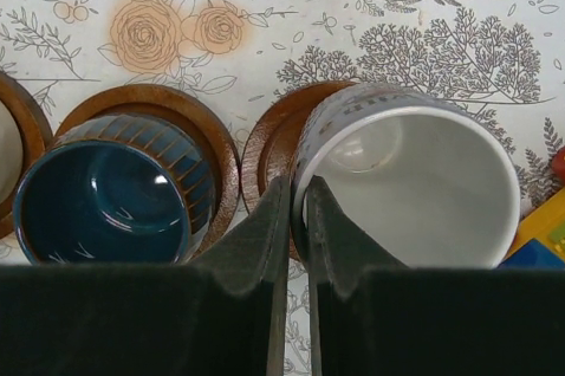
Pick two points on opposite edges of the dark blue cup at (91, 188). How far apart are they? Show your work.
True span: about 8.7 cm
Opposite edges: (18, 188), (215, 188)
Span in the image = 215 - 18 = 197 px
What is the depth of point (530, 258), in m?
0.242
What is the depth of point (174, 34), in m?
0.260
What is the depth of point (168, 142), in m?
0.215
